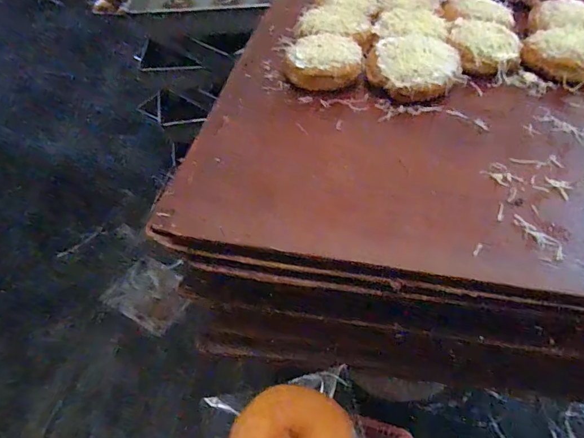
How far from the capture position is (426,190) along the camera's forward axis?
37.7 cm

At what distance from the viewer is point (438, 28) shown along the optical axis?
0.52 m

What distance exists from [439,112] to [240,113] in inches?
8.39

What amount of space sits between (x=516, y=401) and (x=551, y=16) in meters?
0.63

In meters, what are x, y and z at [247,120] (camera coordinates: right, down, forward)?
(-0.044, -0.099, 0.423)

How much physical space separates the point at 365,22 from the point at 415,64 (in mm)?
112

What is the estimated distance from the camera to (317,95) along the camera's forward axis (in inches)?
18.59

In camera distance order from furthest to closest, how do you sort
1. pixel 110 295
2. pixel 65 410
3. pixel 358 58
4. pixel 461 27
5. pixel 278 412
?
1. pixel 110 295
2. pixel 65 410
3. pixel 461 27
4. pixel 358 58
5. pixel 278 412

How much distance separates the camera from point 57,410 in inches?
31.47

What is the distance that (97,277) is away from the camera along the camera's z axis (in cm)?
93.4

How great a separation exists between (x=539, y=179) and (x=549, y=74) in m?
0.20

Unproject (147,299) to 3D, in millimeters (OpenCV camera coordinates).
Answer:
(-314, 174, 932)

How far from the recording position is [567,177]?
0.38m

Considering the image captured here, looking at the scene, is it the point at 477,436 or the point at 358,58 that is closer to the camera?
the point at 358,58

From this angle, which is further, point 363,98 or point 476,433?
point 476,433

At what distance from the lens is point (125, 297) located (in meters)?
0.93

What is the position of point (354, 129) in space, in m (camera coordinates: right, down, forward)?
(0.065, -0.092, 0.432)

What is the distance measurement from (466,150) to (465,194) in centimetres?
6.3

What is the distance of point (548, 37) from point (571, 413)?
2.116 ft

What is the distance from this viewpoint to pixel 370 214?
1.219 feet

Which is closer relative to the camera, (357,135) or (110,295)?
(357,135)

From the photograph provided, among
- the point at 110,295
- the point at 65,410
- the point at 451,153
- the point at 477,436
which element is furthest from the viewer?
the point at 110,295

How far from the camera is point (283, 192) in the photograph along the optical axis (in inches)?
14.79
